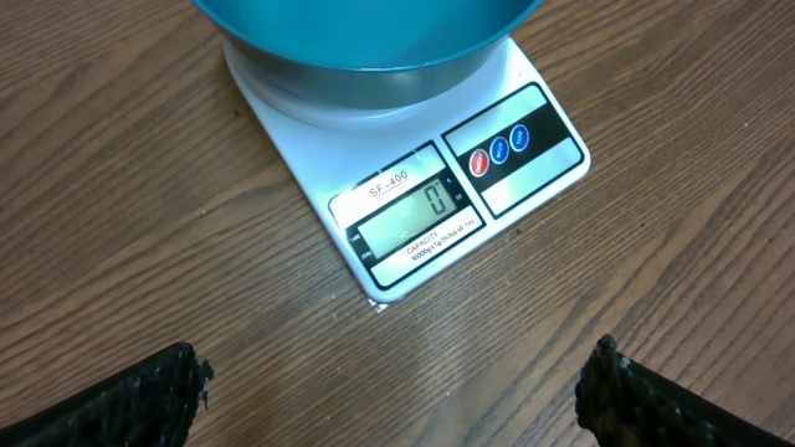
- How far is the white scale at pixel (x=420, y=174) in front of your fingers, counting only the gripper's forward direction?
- ~13.7cm
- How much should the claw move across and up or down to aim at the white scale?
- 1.2cm to the right / 0.0cm up
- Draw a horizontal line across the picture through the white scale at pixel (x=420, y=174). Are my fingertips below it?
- yes
